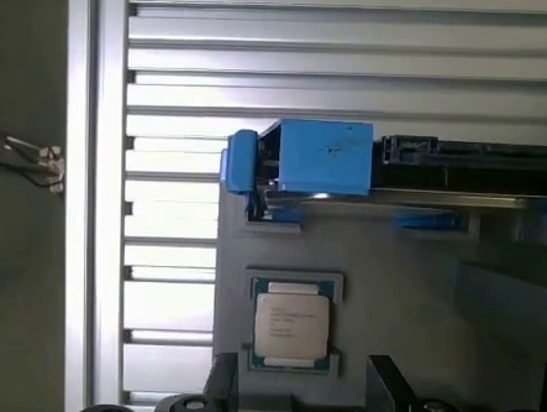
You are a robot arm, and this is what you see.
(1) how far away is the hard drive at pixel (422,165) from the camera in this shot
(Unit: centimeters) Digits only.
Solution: 14.3
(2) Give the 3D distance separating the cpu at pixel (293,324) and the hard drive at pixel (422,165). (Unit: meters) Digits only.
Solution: 0.160
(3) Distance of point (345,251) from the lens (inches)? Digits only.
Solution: 11.4
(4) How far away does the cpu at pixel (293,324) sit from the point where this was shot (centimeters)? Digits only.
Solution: 27.8
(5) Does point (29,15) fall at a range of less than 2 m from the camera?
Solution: Yes.
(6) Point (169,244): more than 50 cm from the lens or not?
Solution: No.
